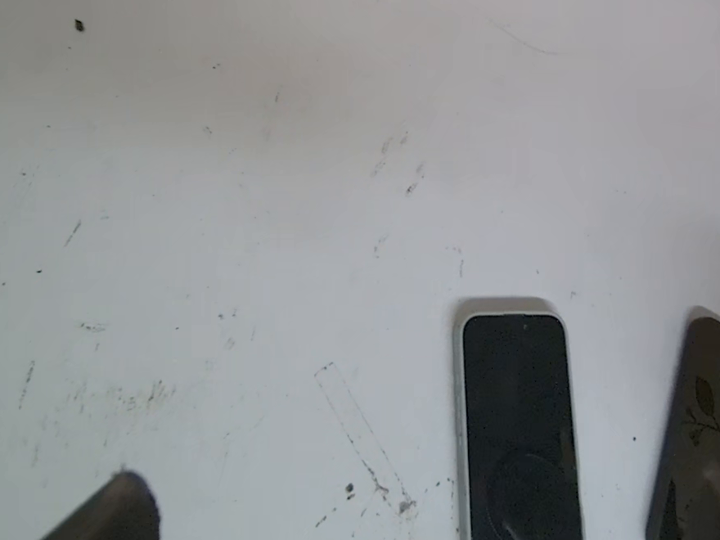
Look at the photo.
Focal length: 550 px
Query: Guess how far the surface at [673, 44] is from the lens. Measure in cm. Reply in plain English.
Result: The distance from the camera to the surface at [673, 44] is 41.2 cm.
Query: What's the distance from my viewpoint to the surface at [6, 380] in cm? Reply in plain English.
Result: The camera is separated from the surface at [6, 380] by 28.4 cm.
Query: Depth estimate for the surface at [601, 393], please. Measure in cm. Reply in plain English.
Result: In this image, the depth of the surface at [601, 393] is roughly 35.1 cm.
Query: Estimate the distance between the camera and the surface at [695, 532]. Measure in cm. Reply in plain English.
Result: Measured from the camera, the surface at [695, 532] is 9.4 cm away.
Query: Relative to the camera, is the surface at [51, 256] nearer than the surface at [555, 295]?
Result: Yes
Query: What's the depth to the surface at [267, 82] in cm? Reply in plain English.
Result: The depth of the surface at [267, 82] is 33.1 cm.
Query: The surface at [267, 82] is how far from the surface at [601, 393] in cm? Reply in plain English.
Result: Measured point to point, the surface at [601, 393] and the surface at [267, 82] are 28.1 cm apart.
